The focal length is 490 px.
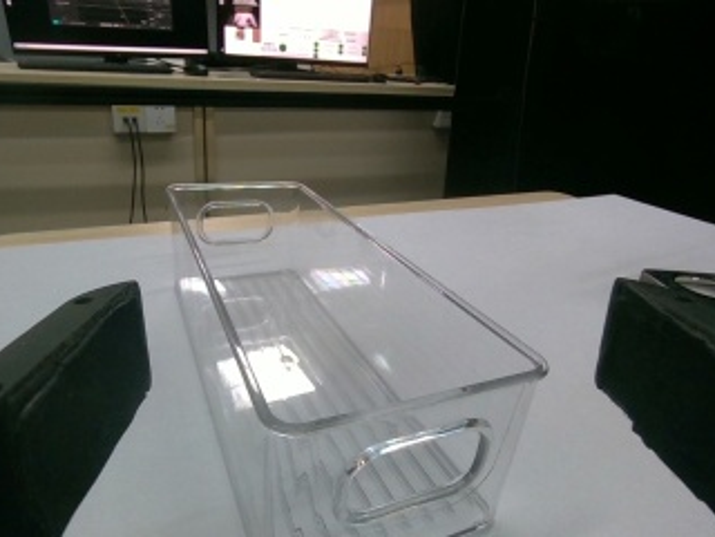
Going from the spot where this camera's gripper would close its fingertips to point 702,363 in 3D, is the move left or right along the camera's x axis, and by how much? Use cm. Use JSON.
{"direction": "right", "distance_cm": 4.8}

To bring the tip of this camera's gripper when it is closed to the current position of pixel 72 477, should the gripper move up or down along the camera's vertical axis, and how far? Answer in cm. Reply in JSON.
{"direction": "down", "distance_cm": 2.3}

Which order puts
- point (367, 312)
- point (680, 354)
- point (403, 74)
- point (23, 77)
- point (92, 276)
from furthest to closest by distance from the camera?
1. point (403, 74)
2. point (23, 77)
3. point (92, 276)
4. point (367, 312)
5. point (680, 354)

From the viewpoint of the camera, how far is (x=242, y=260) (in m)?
0.364

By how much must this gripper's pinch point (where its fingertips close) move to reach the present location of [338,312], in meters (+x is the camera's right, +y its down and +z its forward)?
(-0.015, 0.022, 0.202)

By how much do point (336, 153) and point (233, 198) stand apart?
144.9 cm

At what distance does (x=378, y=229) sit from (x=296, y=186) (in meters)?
0.170

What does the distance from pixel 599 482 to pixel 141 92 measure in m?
1.085

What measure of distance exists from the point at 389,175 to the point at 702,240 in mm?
1410

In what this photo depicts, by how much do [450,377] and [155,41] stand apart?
5.706ft

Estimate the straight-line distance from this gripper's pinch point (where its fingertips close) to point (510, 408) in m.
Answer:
0.078

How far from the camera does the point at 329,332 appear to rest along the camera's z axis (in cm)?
30.7

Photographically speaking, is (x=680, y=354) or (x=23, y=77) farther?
(x=23, y=77)

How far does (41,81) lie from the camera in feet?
2.965

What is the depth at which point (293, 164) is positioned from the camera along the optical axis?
1667mm

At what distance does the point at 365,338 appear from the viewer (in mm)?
284

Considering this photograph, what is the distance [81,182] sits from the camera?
1312 mm

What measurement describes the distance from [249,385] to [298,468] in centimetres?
2.6

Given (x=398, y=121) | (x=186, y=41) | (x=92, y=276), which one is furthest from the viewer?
(x=398, y=121)

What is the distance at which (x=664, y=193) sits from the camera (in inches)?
56.07

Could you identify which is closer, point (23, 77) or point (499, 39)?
point (23, 77)

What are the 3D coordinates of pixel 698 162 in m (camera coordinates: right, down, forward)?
(0.900, -0.282, 1.342)

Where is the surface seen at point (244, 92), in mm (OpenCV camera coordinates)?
(-268, -415, 1126)

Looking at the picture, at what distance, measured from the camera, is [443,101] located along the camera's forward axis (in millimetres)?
1443

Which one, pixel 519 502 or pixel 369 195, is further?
pixel 369 195

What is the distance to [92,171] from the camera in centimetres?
131.7

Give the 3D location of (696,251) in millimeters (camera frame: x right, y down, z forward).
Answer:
(352, -17, 528)
